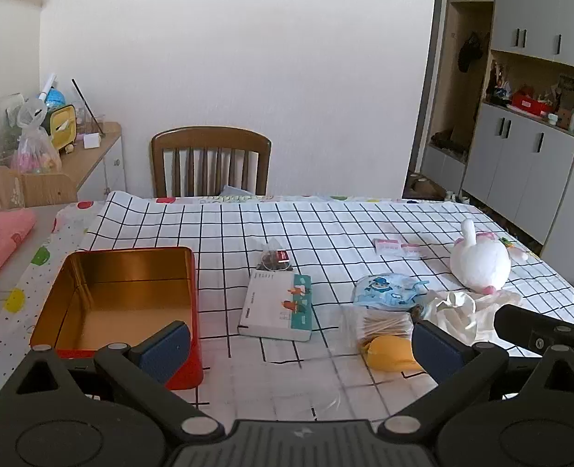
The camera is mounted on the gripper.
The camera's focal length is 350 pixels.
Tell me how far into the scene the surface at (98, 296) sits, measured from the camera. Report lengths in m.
0.429
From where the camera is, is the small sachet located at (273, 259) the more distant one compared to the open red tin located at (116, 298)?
yes
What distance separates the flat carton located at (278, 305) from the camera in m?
0.419
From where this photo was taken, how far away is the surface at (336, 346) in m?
0.394
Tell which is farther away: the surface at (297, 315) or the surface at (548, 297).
surface at (548, 297)
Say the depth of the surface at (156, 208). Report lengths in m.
0.665
